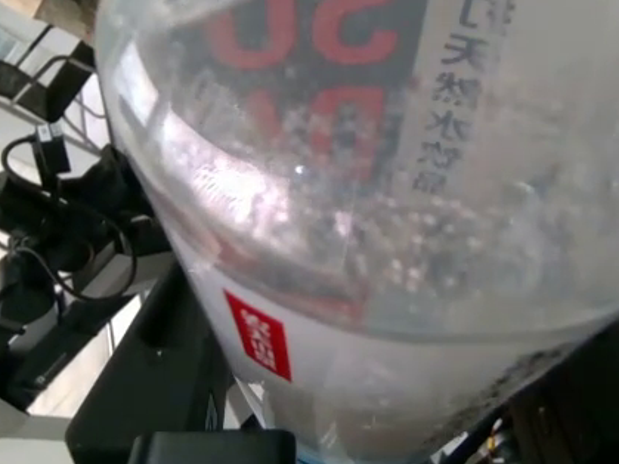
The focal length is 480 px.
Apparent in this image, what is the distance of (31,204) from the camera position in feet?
1.64

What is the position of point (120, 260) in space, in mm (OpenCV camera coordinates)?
(-218, 33, 558)

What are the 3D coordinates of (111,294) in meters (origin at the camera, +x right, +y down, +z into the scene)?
(-0.232, 0.074, 0.567)

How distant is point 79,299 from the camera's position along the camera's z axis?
55.3 centimetres

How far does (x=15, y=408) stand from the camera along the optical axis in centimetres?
58.9

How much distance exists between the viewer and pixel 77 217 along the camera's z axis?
532mm

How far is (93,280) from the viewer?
0.56 m

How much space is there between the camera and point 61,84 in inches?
102.95

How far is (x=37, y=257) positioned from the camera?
1.714 ft

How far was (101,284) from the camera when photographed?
0.56 m

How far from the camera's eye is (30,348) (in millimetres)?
572
